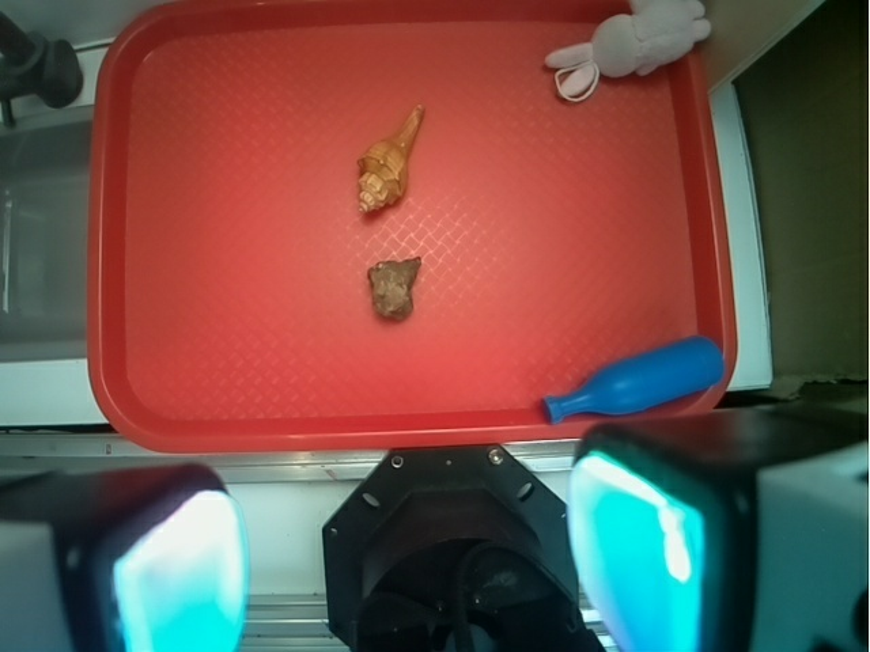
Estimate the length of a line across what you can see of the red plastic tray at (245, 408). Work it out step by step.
True size ≈ 40.4 cm
Opposite edges: (90, 226), (723, 226)
Apparent size = 723 - 90 = 633 px
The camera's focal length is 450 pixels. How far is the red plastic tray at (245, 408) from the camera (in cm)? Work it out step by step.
Depth = focal length × true size / apparent size = 450 × 40.4 / 633 = 28.7 cm
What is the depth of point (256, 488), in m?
0.28
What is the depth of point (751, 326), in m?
0.30
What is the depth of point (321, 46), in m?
0.29
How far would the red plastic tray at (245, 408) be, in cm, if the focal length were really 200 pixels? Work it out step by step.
Depth = focal length × true size / apparent size = 200 × 40.4 / 633 = 12.8 cm
